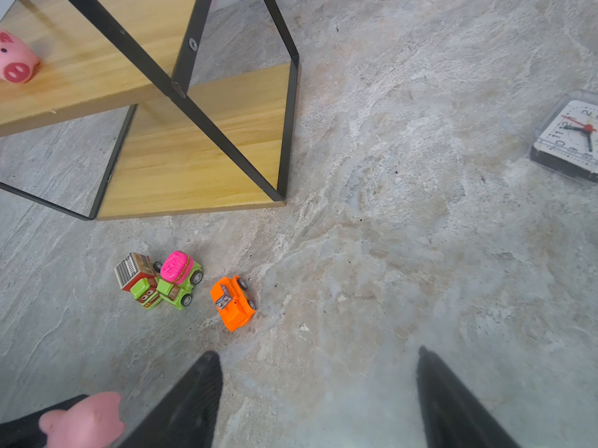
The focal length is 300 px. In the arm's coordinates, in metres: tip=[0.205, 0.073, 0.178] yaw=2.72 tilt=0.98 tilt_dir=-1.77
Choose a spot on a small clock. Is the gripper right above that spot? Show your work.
Small clock: at (591, 136)
Where the gripper would land: (382, 364)
Error right in the picture ≈ 0.183 m
Error up in the picture ≈ 0.149 m
Picture right, in the arm's axes = (cos(yaw), sin(yaw)) = (cos(2.72), sin(2.72)) = (-0.912, 0.409)
Picture up, in the arm's axes = (-sin(yaw), cos(yaw)) = (-0.409, -0.912)
Move = error right × picture right + error up × picture up = 0.183 × (-0.912, 0.409) + 0.149 × (-0.409, -0.912) = (-0.228, -0.061) m
Goal = tip + move = (0.205, 0.073) + (-0.228, -0.061) = (-0.023, 0.012) m
Length of the move = √((-0.228)² + (-0.061)²) = 0.236 m
Lined up (within 0.02 m)? 0.236 ≥ 0.02, so no
